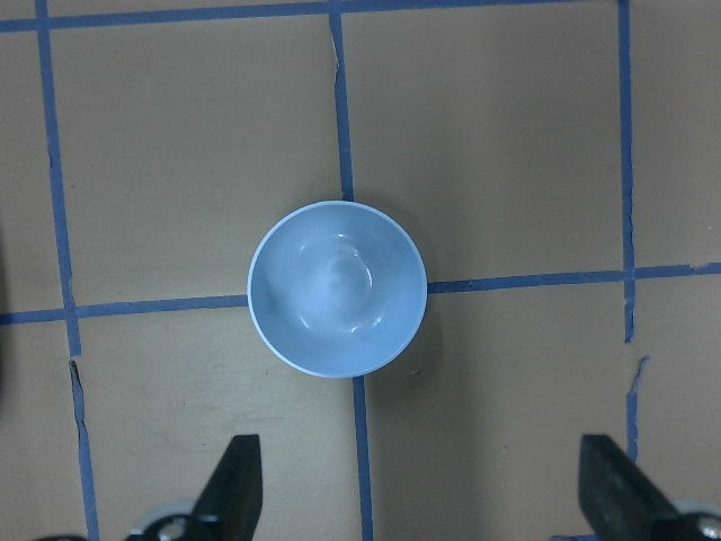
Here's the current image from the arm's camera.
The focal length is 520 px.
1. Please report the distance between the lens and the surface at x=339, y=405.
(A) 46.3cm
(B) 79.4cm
A
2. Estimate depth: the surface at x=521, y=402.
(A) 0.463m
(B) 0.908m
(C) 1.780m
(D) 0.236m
A
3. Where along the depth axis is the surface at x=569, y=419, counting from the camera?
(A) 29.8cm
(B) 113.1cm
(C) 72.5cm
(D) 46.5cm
D
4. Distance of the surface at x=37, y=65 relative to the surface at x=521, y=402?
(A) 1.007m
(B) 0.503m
B
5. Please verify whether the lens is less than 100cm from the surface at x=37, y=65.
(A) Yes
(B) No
A
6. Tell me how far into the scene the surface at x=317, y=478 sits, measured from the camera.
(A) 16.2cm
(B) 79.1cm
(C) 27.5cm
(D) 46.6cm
D
